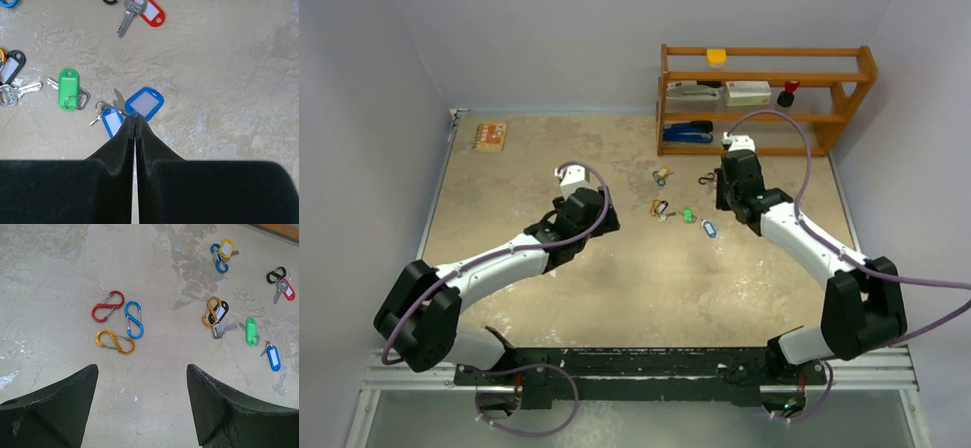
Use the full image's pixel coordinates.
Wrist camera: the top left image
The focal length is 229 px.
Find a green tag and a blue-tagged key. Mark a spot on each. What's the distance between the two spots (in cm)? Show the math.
Green tag: at (70, 89), depth ≈ 26.0 cm
Blue-tagged key: at (111, 122), depth ≈ 26.3 cm
Gap across the image ≈ 6.0 cm
Depth gap = 26.3 − 26.0 = 0.3 cm
Total distance = √(gap across the image² + depth gap²) = √(6.0² + 0.3²) = 6.0 cm
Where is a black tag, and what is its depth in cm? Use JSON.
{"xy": [13, 66], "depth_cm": 26.0}
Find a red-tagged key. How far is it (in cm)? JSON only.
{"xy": [144, 9], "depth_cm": 26.0}
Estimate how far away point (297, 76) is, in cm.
27.3
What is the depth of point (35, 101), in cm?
26.4
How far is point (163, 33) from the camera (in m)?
0.265
